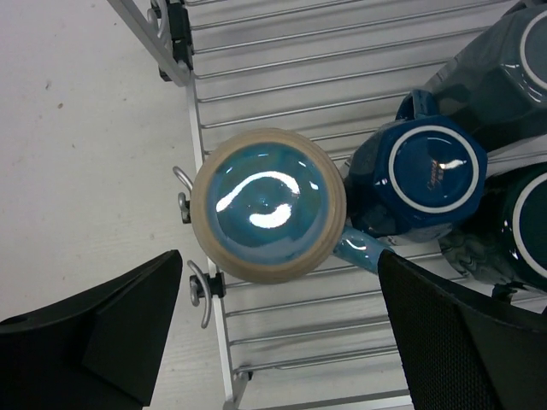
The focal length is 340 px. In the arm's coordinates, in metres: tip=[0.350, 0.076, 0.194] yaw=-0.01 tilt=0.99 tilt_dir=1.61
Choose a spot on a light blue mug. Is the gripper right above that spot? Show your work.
Light blue mug: at (267, 206)
Spot straight below the gripper: (280, 250)
Gap right in the image ≈ -0.007 m
Gap up in the image ≈ 0.022 m
Image right, in the arm's axes = (cos(yaw), sin(yaw)) = (cos(-0.01), sin(-0.01)) = (1.000, -0.010)
Image up, in the arm's axes = (-sin(yaw), cos(yaw)) = (0.010, 1.000)
Move = gap right · image right + gap up · image up = -0.007 · (1.000, -0.010) + 0.022 · (0.010, 1.000) = (-0.007, 0.022) m
New position = tip + move = (0.350, 0.076) + (-0.007, 0.022) = (0.343, 0.098) m
Distance to move = √((-0.007)² + 0.022²) = 0.023 m
Lined up (within 0.02 m)? 0.023 ≥ 0.02, so no
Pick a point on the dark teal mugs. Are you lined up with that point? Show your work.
Dark teal mugs: at (504, 69)
Spot straight below the gripper: (280, 250)
Gap right in the image ≈ 0.122 m
Gap up in the image ≈ 0.096 m
Image right, in the arm's axes = (cos(yaw), sin(yaw)) = (cos(-0.01), sin(-0.01)) = (1.000, -0.010)
Image up, in the arm's axes = (-sin(yaw), cos(yaw)) = (0.010, 1.000)
Move = gap right · image right + gap up · image up = 0.122 · (1.000, -0.010) + 0.096 · (0.010, 1.000) = (0.123, 0.095) m
New position = tip + move = (0.350, 0.076) + (0.123, 0.095) = (0.473, 0.171) m
Distance to move = √(0.123² + 0.095²) = 0.155 m
Lined up (within 0.02 m)? 0.155 ≥ 0.02, so no
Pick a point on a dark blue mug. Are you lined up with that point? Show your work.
Dark blue mug: at (427, 175)
Spot straight below the gripper: (280, 250)
Gap right in the image ≈ 0.077 m
Gap up in the image ≈ 0.038 m
Image right, in the arm's axes = (cos(yaw), sin(yaw)) = (cos(-0.01), sin(-0.01)) = (1.000, -0.010)
Image up, in the arm's axes = (-sin(yaw), cos(yaw)) = (0.010, 1.000)
Move = gap right · image right + gap up · image up = 0.077 · (1.000, -0.010) + 0.038 · (0.010, 1.000) = (0.077, 0.037) m
New position = tip + move = (0.350, 0.076) + (0.077, 0.037) = (0.427, 0.113) m
Distance to move = √(0.077² + 0.037²) = 0.085 m
Lined up (within 0.02 m)? 0.085 ≥ 0.02, so no
